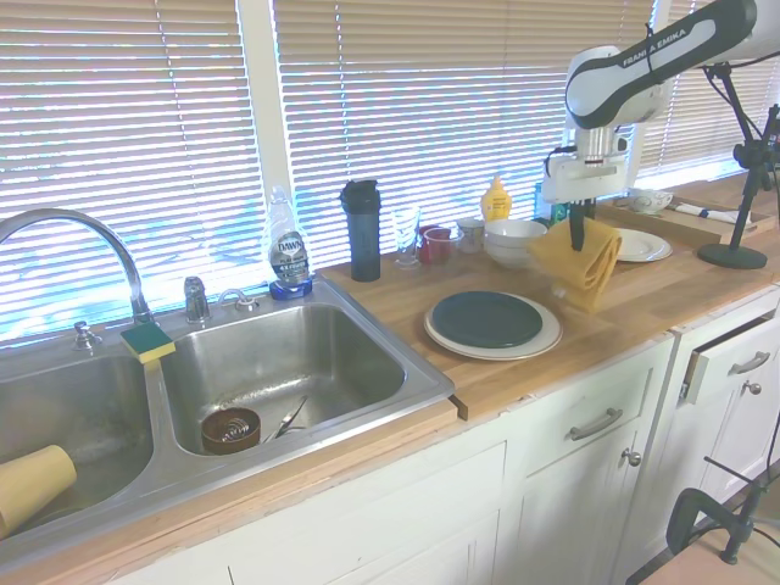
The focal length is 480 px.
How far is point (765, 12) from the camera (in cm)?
56.4
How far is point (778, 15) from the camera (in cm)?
55.9
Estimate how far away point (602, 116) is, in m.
0.726
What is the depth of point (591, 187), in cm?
89.7
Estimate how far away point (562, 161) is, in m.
0.847
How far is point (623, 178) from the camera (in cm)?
93.4
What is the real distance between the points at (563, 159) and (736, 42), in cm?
30.6
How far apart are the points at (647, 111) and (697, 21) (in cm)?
17.0
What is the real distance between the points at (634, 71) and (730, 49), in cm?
11.1
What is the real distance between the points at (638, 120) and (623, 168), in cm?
16.5
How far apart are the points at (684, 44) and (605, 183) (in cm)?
31.8
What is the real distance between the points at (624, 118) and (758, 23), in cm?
20.0
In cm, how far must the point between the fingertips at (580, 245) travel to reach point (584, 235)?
2.5
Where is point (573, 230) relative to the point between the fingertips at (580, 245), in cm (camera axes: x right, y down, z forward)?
-1.8, -2.8, -0.9
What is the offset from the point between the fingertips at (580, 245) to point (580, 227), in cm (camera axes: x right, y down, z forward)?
-1.1, -3.2, -2.8
